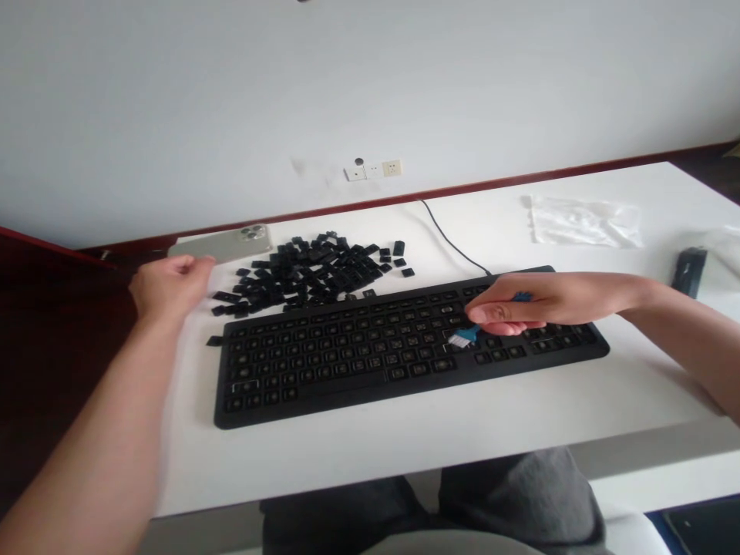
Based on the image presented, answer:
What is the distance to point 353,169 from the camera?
3.654ft

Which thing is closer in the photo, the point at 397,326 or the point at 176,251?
the point at 397,326

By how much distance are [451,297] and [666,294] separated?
0.603ft

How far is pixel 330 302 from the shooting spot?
0.33 m

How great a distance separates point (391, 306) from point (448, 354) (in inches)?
3.86

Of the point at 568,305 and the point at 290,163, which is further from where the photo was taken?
the point at 290,163

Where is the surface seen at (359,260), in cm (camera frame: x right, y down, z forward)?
(-1.3, -3.3, 36.2)

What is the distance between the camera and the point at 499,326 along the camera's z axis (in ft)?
0.66

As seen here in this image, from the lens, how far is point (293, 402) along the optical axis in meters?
0.27

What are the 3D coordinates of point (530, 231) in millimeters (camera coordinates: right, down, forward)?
(245, -94, 333)

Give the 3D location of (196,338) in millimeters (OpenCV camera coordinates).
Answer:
(-223, 105, 349)

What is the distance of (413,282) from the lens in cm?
31.9

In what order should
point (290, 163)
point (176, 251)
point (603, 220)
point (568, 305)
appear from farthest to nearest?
point (290, 163) > point (176, 251) > point (603, 220) > point (568, 305)

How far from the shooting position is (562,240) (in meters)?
0.31

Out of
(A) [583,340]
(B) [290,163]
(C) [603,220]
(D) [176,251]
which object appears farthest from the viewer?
(B) [290,163]

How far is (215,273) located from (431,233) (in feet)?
1.11

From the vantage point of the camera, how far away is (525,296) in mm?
185

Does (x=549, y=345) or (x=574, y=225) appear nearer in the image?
(x=549, y=345)

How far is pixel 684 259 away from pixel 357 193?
1.15m

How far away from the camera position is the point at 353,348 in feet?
0.92

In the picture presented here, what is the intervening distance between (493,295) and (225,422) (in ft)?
1.05

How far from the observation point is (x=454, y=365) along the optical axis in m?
0.25

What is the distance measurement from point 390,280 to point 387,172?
1024 mm
